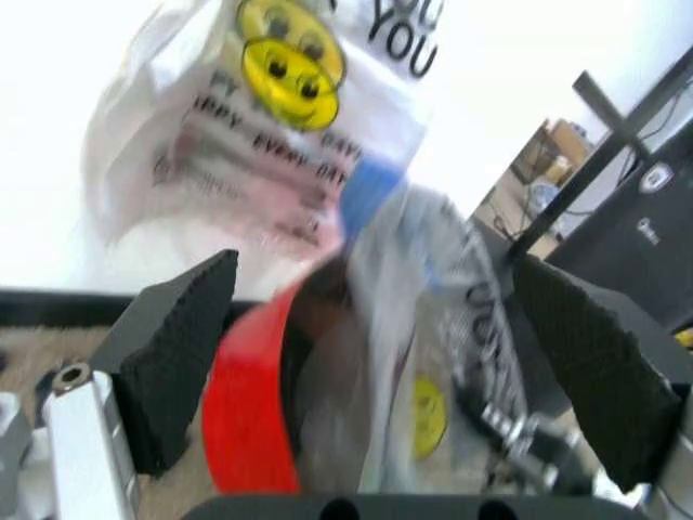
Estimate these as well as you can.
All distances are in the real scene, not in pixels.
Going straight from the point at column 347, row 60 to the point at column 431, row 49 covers 88 millimeters.
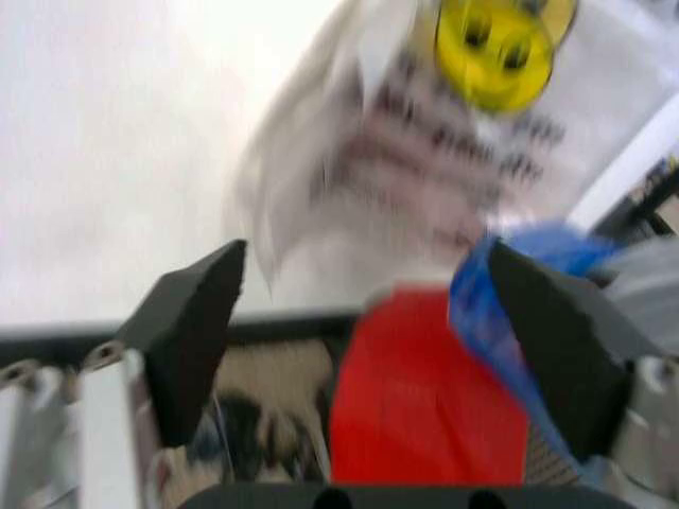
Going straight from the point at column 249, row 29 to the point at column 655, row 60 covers 301 millimeters.
